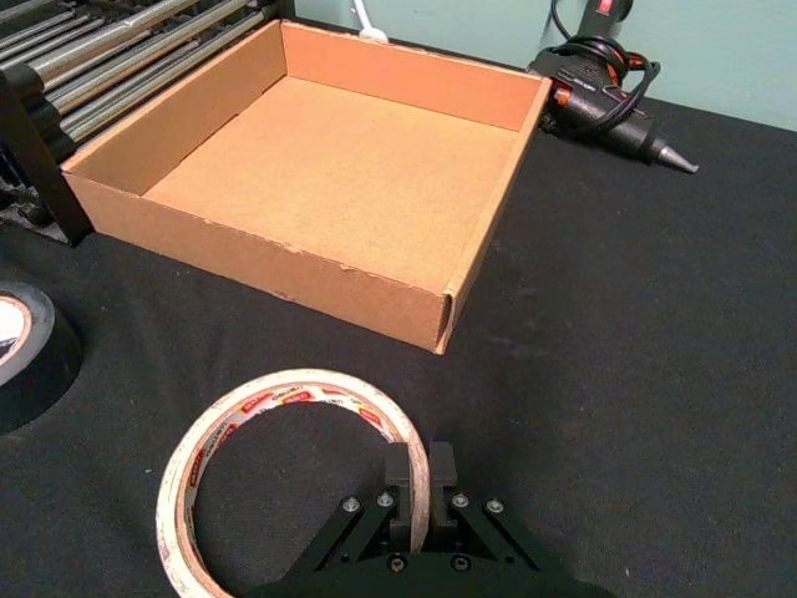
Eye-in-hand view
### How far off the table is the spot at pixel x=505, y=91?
25mm

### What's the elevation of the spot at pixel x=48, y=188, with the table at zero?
34mm

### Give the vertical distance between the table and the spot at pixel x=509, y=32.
19mm

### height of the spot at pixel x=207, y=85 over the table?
31mm

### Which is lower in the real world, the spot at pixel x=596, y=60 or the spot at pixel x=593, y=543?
the spot at pixel x=593, y=543

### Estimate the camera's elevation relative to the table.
180mm

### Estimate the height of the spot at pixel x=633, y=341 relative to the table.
0mm

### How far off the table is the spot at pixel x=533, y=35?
20mm

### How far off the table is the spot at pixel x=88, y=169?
32mm

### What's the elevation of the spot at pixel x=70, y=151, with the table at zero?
41mm

